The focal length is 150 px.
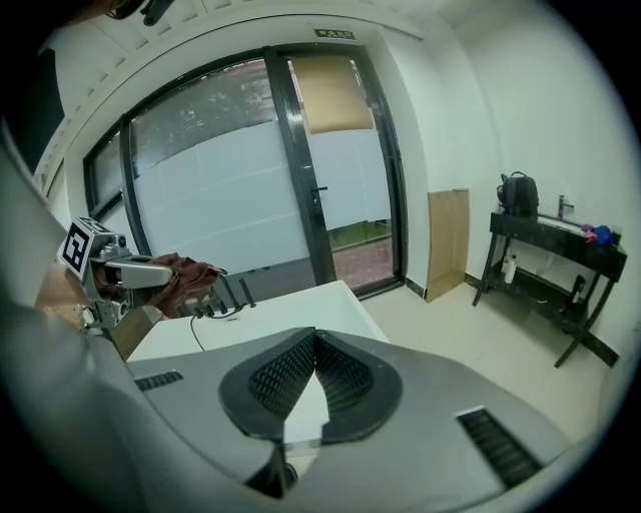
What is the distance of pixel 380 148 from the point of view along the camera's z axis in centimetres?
108.7

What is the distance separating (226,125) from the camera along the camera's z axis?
879 mm

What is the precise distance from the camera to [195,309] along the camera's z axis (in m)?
0.798

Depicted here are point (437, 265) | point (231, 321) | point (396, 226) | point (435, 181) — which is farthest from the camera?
point (396, 226)

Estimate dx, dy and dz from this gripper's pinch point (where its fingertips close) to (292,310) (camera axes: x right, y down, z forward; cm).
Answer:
(-13.2, 26.4, 74.2)

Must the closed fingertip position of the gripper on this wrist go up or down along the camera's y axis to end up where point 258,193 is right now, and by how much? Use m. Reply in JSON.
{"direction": "up", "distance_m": 0.538}

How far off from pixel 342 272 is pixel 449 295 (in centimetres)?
111.7

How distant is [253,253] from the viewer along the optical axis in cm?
124.1

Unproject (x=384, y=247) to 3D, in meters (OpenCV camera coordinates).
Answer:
(0.655, -0.075, 1.405)

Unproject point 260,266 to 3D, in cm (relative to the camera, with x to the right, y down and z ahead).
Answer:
(-49.0, 9.1, 128.2)

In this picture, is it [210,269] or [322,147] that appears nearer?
[210,269]

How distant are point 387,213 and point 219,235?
1.481 meters

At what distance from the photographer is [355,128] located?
3.299ft

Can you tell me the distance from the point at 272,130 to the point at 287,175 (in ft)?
1.285

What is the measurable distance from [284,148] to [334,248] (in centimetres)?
90.6

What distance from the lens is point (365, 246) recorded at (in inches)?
53.79

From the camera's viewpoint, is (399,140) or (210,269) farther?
(399,140)

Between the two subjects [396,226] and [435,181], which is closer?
[435,181]

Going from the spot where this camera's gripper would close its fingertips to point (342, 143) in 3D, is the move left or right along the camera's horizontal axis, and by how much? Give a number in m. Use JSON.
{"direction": "right", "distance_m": 0.207}

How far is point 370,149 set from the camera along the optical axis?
108.1 cm

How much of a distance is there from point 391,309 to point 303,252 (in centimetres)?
95.9

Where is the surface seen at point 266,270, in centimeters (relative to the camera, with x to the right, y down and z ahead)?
(-44.2, 12.7, 130.2)

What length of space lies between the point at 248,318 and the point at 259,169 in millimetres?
1061

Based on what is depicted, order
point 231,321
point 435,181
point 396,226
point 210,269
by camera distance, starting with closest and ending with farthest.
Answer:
point 210,269, point 231,321, point 435,181, point 396,226

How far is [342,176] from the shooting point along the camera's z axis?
1.128m

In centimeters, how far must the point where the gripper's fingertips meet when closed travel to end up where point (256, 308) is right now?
83.1

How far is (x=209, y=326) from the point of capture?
2.601 feet
